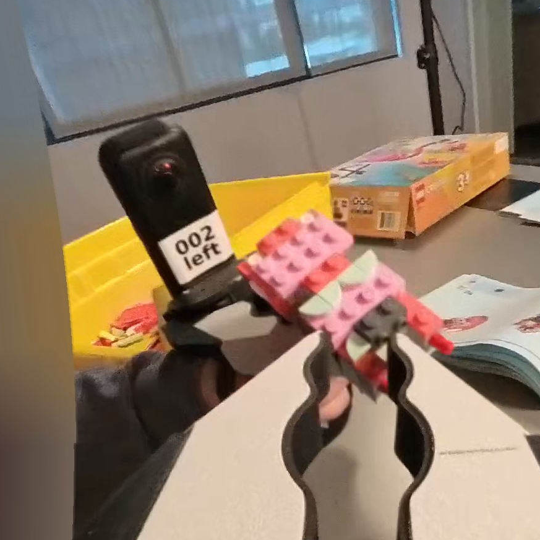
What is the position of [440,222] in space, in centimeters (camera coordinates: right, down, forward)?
(22.5, -5.9, 64.5)

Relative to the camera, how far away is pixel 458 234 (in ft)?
1.934

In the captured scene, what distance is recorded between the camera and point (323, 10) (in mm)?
3505

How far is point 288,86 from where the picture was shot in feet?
11.273

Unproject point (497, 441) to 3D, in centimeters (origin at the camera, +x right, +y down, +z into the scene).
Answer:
(4.2, 3.1, 8.2)

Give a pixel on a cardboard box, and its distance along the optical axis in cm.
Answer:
(415,187), 59.8 cm

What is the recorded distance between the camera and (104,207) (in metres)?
3.089

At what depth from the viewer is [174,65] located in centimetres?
322.4

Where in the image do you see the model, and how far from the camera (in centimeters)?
(326,289), 16.3 centimeters

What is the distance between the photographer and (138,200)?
281mm

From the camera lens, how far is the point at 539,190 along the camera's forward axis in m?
0.639

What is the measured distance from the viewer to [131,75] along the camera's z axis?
3.144m
